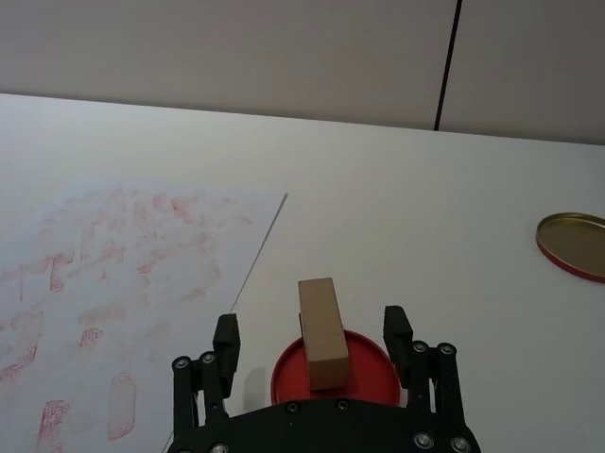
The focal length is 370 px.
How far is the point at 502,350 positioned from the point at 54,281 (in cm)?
29.9

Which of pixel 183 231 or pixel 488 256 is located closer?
pixel 488 256

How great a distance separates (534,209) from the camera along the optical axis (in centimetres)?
30.2

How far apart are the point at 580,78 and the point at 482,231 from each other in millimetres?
191

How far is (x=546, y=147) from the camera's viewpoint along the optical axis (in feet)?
1.20

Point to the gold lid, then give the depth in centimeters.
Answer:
(573, 244), 26.8 centimeters

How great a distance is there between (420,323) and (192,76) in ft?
1.29

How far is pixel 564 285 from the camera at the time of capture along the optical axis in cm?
24.6

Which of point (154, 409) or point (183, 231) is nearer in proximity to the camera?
point (154, 409)

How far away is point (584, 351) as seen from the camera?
21.0 centimetres

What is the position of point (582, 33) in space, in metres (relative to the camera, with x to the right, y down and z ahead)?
(0.242, -0.167, 0.318)

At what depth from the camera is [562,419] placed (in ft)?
0.60

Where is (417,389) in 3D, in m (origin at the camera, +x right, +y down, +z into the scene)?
(0.043, 0.061, 0.138)

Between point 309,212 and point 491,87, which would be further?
point 491,87

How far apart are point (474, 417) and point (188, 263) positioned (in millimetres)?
204

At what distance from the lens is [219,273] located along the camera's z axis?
0.875 ft

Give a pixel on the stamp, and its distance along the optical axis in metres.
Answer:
(319,331), 0.175 metres

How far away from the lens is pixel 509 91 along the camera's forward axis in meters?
0.36

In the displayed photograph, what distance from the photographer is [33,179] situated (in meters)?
0.37
